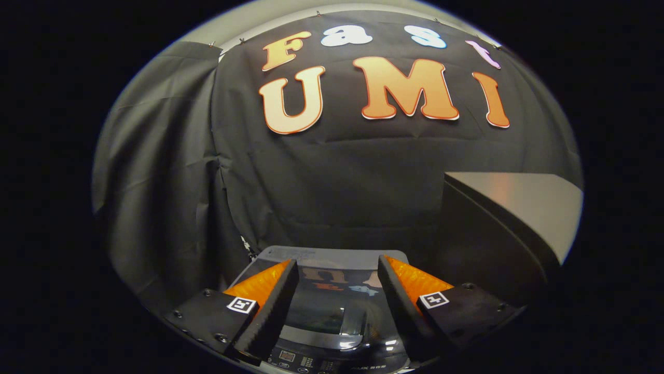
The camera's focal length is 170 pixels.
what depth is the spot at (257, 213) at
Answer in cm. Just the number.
86.4
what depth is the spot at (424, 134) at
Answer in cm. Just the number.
51.5
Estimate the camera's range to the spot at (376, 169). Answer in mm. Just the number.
615
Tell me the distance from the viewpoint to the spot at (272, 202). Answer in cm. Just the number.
82.5
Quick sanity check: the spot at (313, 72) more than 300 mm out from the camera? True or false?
true
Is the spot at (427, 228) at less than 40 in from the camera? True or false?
true
